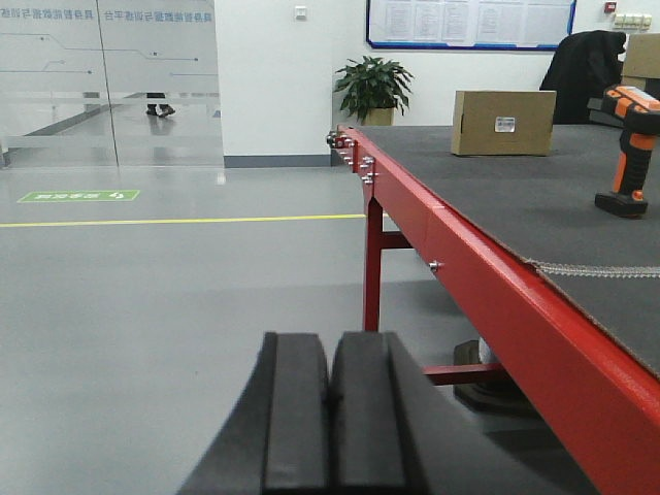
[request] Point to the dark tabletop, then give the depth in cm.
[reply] [536, 206], 82.4cm
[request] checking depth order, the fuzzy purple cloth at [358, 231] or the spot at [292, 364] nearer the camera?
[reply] Not in this picture.
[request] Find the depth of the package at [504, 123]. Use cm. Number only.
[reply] 122.8
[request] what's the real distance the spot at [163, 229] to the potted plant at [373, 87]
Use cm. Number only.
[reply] 205.2
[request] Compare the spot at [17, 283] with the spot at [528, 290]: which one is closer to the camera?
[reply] spot at [528, 290]
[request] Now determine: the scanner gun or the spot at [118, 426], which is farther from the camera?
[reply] spot at [118, 426]
